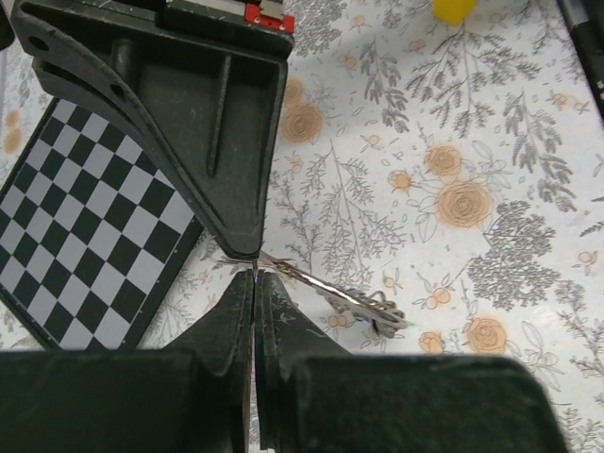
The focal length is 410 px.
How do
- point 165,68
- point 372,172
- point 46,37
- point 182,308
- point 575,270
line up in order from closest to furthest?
point 46,37, point 165,68, point 575,270, point 372,172, point 182,308

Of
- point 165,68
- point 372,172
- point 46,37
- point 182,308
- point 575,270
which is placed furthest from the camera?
point 182,308

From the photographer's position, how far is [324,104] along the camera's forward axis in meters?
0.410

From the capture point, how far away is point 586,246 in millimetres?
313

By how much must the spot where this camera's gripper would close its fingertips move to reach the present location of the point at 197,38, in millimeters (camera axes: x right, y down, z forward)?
(-24, -92, 3)

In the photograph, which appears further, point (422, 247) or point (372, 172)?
point (372, 172)

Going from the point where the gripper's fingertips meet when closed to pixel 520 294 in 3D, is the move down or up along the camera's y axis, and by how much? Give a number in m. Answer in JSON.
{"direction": "down", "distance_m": 0.031}

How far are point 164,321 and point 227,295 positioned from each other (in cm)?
33.2

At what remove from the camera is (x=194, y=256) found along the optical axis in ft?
1.368

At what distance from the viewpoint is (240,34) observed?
0.152m

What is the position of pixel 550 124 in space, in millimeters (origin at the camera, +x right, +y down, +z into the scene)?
(198, -82, 341)

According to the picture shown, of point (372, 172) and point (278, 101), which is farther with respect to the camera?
point (372, 172)

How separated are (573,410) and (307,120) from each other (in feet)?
1.046

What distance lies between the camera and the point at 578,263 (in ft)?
1.026

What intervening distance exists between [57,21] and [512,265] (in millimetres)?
329

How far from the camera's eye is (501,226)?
13.17 inches

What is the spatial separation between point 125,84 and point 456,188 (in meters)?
0.285

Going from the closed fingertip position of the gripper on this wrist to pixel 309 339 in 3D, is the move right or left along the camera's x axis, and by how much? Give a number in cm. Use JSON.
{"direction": "right", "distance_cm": 1.7}

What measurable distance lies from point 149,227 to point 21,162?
0.838 feet

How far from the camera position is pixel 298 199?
0.395 metres

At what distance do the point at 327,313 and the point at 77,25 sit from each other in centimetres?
28.5

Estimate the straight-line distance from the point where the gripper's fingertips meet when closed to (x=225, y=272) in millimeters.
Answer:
262

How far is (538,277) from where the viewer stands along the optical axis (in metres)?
0.318

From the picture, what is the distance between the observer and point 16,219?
0.490m

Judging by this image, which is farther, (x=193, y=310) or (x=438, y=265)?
(x=193, y=310)

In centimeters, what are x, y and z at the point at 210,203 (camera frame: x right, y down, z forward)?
(-3.6, -0.9, 15.5)

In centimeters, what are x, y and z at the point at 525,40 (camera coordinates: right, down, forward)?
(19.0, -15.9, 36.4)
